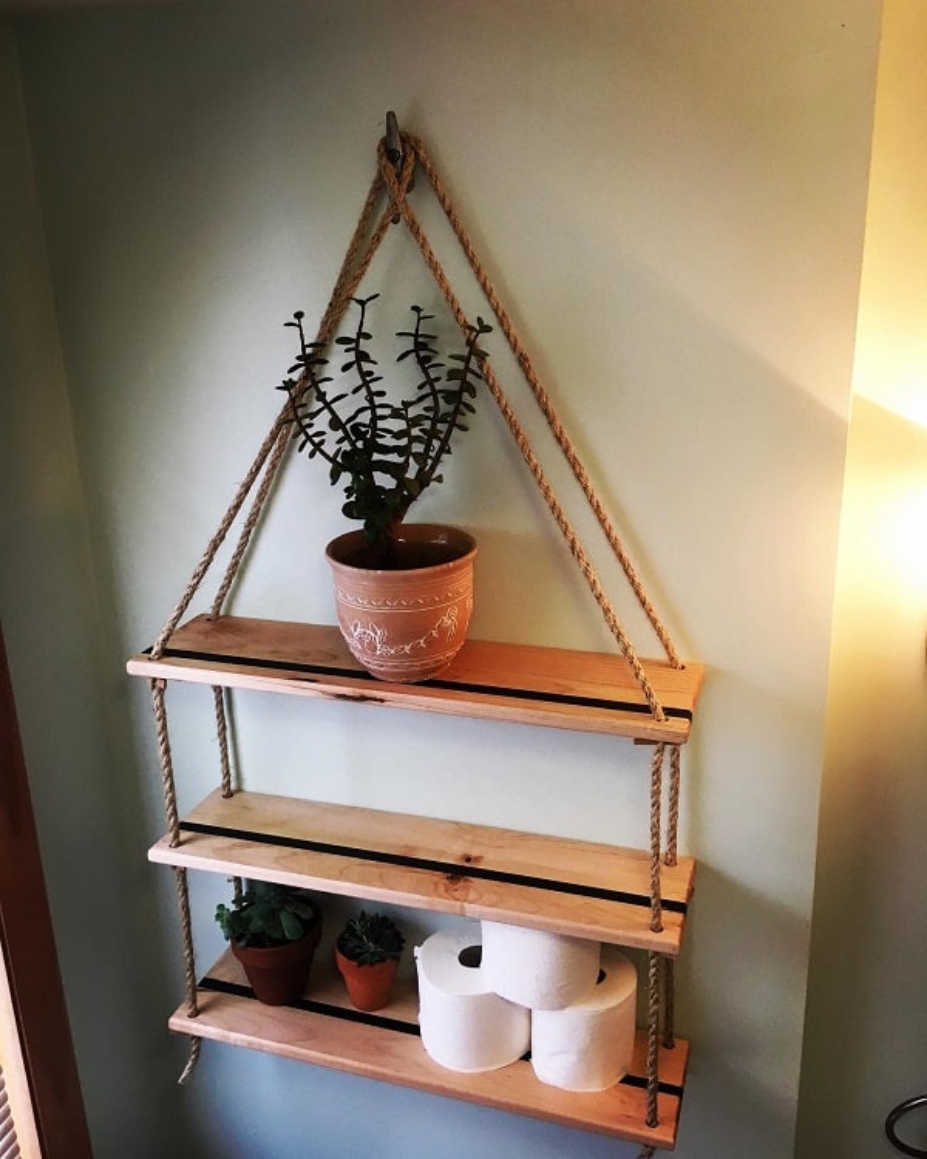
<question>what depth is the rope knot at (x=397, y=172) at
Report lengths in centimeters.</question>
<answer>130.0 centimeters</answer>
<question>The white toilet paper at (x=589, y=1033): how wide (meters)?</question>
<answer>0.096 meters</answer>
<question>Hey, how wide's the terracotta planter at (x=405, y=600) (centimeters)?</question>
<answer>13.5 centimeters</answer>
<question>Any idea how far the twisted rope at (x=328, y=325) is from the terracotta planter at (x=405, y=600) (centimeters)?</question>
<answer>25.9 centimeters</answer>
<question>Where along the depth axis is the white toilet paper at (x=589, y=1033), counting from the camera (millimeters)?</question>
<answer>1388 millimeters</answer>
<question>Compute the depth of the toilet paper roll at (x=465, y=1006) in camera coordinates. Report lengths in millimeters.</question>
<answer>1413 millimeters</answer>
